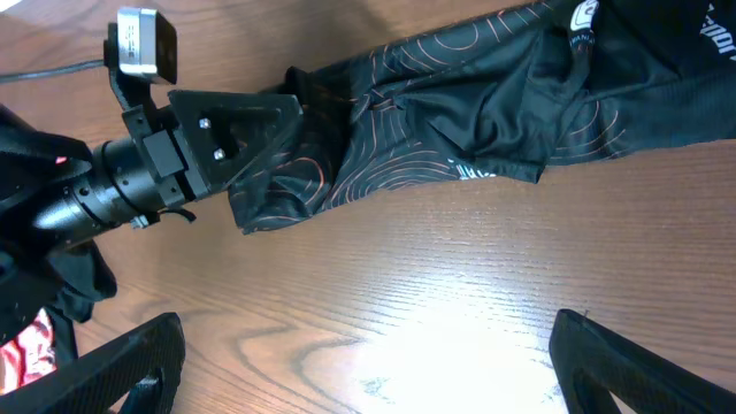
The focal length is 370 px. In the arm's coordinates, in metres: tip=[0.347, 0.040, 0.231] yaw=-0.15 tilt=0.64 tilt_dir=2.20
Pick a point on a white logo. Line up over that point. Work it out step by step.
White logo: pixel (581, 22)
Going straight down, the gripper lands at: (503, 250)
Offset right in the picture ≈ 0.057 m
Offset up in the picture ≈ 0.160 m
Picture right, in the arm's axes = (cos(yaw), sin(yaw)) = (cos(-0.15), sin(-0.15)) = (0.989, -0.149)
Picture up, in the arm's axes = (-sin(yaw), cos(yaw)) = (0.149, 0.989)
Move = offset right × picture right + offset up × picture up = 0.057 × (0.989, -0.149) + 0.160 × (0.149, 0.989) = (0.080, 0.150) m
New position = tip + move = (0.347, 0.040) + (0.080, 0.150) = (0.427, 0.190) m
Length of the move = √(0.080² + 0.150²) = 0.170 m
Lined up before the move (within 0.02 m)? 0.170 ≥ 0.02, so no
